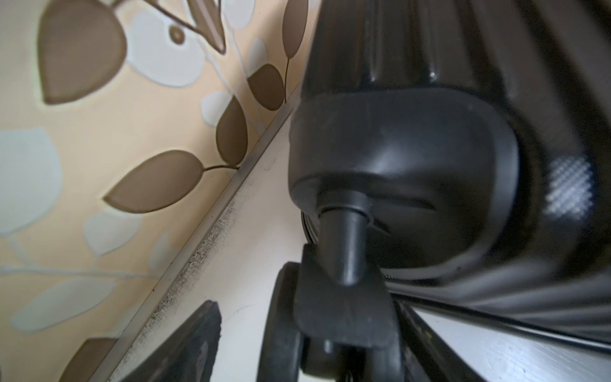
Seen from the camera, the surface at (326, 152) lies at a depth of 3 in.
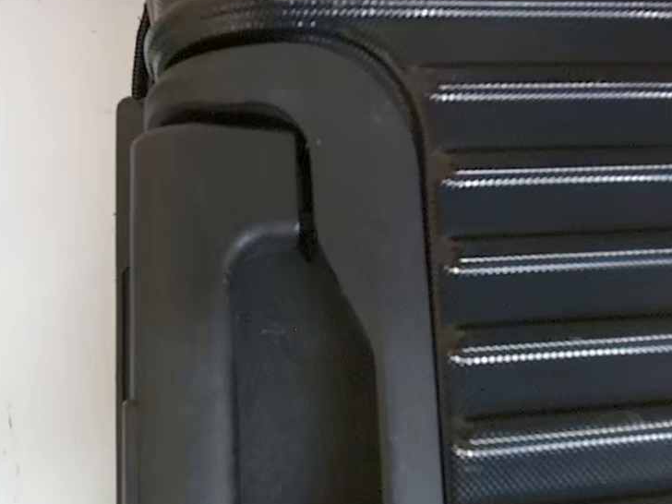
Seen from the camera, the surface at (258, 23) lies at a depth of 6 in.
